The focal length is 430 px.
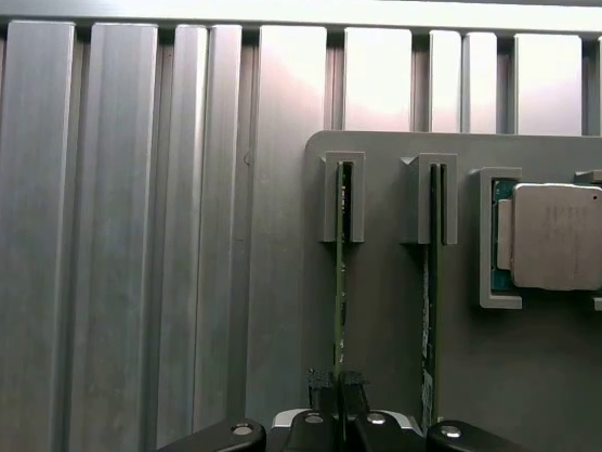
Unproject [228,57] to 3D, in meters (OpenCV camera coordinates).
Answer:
(-0.033, -0.078, 0.197)

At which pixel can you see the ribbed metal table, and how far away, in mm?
(131, 229), 194 mm

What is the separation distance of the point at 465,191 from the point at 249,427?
136mm

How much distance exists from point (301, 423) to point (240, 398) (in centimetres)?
9.9

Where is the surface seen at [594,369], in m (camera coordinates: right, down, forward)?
(0.128, 0.062, 0.180)

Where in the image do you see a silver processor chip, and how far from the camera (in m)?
(558, 236), 0.168 m

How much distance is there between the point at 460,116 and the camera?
19.4 cm

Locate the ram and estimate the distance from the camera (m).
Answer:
(339, 282), 0.172 m

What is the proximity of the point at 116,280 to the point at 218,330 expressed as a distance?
0.05m

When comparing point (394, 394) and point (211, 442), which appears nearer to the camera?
point (211, 442)

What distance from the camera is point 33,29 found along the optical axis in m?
0.20

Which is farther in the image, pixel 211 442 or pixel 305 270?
pixel 305 270

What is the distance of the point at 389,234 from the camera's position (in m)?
0.19

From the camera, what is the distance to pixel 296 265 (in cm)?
18.9

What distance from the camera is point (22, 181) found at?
0.20 meters

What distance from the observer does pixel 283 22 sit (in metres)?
0.20

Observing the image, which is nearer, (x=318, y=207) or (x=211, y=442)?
(x=211, y=442)

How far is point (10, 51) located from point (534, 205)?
0.800 feet

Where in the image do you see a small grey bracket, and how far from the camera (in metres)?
(343, 195), 0.167 metres

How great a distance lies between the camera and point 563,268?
0.551ft

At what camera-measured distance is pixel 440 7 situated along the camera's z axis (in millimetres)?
196
